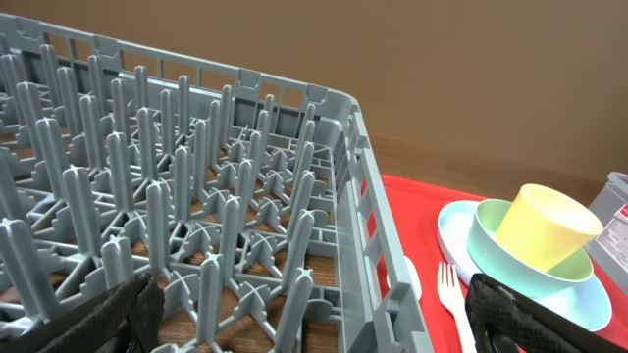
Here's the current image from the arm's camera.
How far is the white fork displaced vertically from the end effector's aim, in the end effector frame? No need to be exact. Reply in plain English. Should be 161 mm down.
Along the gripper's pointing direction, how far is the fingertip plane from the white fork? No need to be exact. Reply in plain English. Roughly 157 mm.
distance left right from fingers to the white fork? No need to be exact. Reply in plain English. It comes to 133 mm right.
